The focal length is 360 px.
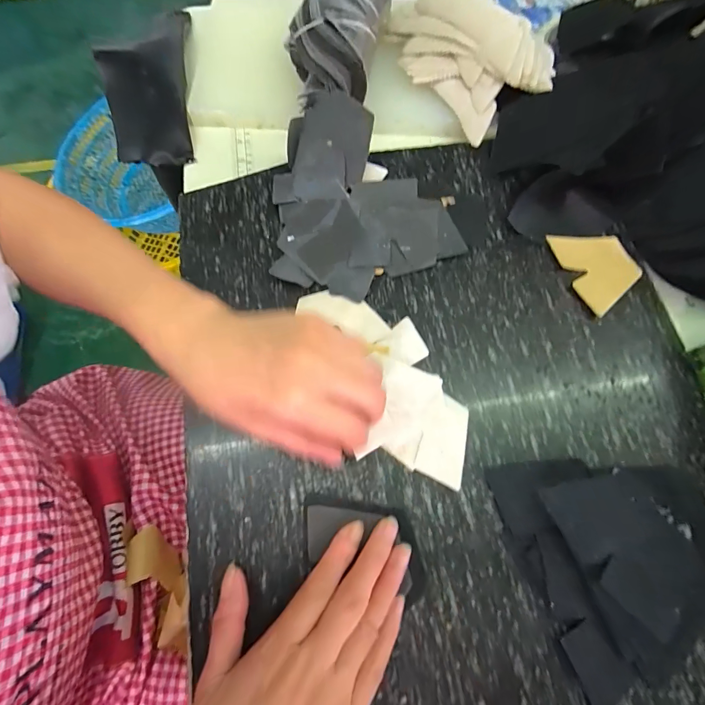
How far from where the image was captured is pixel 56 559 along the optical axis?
221 mm

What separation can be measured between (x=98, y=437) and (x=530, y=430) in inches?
15.65

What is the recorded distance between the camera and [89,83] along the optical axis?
5.056 feet

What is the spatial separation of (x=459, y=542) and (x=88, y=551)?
0.899 ft

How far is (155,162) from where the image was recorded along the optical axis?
1.161ft

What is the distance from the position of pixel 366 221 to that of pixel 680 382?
28.5 centimetres

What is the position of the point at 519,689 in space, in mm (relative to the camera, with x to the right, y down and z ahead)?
(99, 201, 216)

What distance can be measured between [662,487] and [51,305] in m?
1.441

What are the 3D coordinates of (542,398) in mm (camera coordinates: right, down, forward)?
(147, 35, 279)

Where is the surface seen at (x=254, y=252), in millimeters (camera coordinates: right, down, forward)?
(-86, -87, 316)

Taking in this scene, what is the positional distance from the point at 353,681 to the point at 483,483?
13.9 centimetres

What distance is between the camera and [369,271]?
0.306m

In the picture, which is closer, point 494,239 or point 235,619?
point 235,619

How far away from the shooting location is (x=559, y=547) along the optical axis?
0.764 ft

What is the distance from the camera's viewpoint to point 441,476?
0.253 m

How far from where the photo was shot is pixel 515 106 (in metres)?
0.359

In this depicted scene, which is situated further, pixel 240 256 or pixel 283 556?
pixel 240 256

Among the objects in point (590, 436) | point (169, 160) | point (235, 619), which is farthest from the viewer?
point (169, 160)

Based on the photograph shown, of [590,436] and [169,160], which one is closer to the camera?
[590,436]

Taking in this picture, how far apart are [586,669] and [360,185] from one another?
0.386 meters

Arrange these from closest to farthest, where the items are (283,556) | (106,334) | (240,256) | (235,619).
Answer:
(235,619), (283,556), (240,256), (106,334)

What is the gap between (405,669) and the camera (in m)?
0.217

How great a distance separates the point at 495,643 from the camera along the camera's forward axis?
223 millimetres
